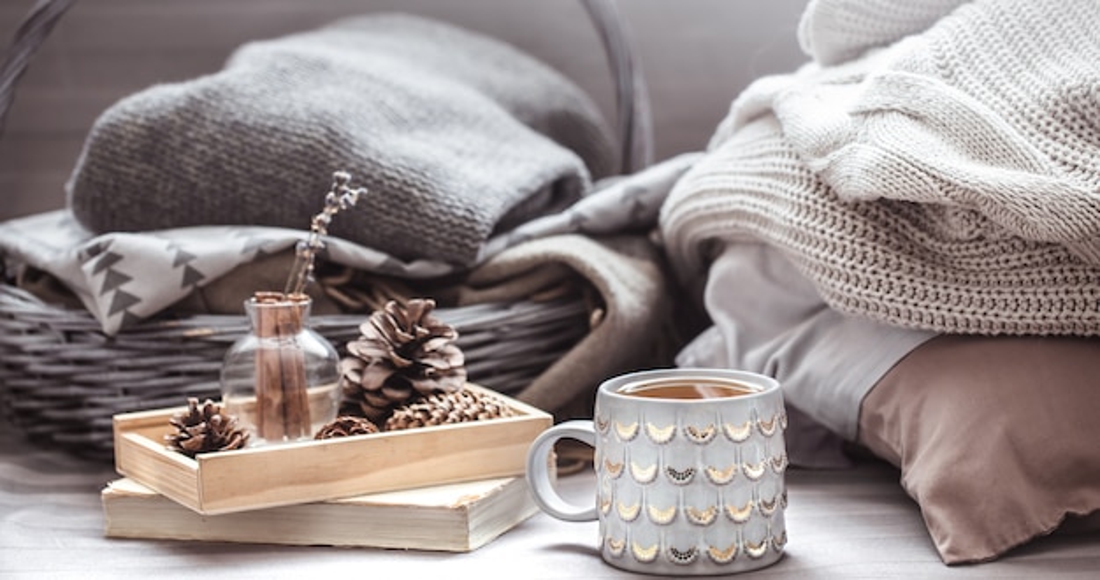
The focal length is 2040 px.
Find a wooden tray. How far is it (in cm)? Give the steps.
Pixel: (322, 463)
Edges: (118, 470), (550, 424)
Size in the image = √((550 − 118)² + (470 − 424)²) = 434 px
Physical size ≈ 23.3 cm
Distance = focal length × physical size ÷ size in the image = 2040 × 23.3 ÷ 434 = 109.5 cm
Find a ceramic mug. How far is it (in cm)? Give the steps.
Pixel: (679, 471)
Edges: (528, 464), (782, 475)
Size in the image = √((782 − 528)² + (475 − 464)²) = 254 px
Physical size ≈ 12.7 cm
Distance = focal length × physical size ÷ size in the image = 2040 × 12.7 ÷ 254 = 102.0 cm
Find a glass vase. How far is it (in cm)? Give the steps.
Pixel: (280, 371)
Edges: (276, 292), (283, 442)
Size in the image = √((283 − 276)² + (442 − 292)²) = 150 px
Physical size ≈ 8.4 cm
Distance = focal length × physical size ÷ size in the image = 2040 × 8.4 ÷ 150 = 114.2 cm
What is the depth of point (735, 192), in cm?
123.1
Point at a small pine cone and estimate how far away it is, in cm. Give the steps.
Pixel: (448, 410)
Edges: (387, 420), (505, 403)
Size in the image = √((505 − 387)² + (420 − 403)²) = 119 px
Physical size ≈ 6.7 cm
Distance = focal length × physical size ÷ size in the image = 2040 × 6.7 ÷ 119 = 114.9 cm
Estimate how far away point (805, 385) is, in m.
1.176
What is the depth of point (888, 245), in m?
1.116
